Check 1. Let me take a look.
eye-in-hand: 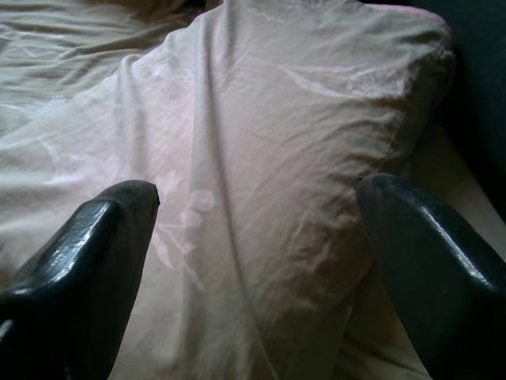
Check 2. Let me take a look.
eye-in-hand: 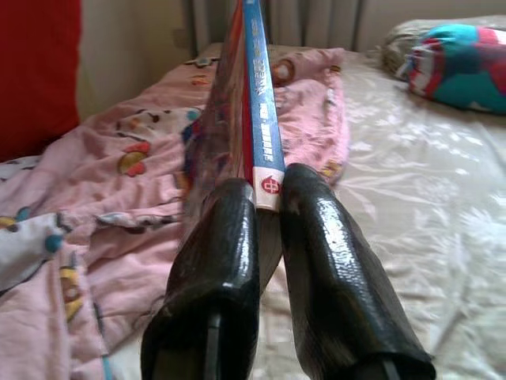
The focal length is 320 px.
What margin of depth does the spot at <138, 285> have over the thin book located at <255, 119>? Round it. 0.31 meters.
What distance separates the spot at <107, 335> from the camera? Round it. 0.38 meters.
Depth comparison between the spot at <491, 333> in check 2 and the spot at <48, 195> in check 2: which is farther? The spot at <48, 195> in check 2.
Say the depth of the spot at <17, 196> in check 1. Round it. 0.27 meters.
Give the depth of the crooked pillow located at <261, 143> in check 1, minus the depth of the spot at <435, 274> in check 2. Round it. -0.19 meters.
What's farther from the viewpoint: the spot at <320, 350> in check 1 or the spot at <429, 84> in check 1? The spot at <429, 84> in check 1.
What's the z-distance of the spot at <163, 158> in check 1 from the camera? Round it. 0.28 meters.
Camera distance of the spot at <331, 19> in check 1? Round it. 0.44 meters.
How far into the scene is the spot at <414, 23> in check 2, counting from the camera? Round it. 1.06 meters.
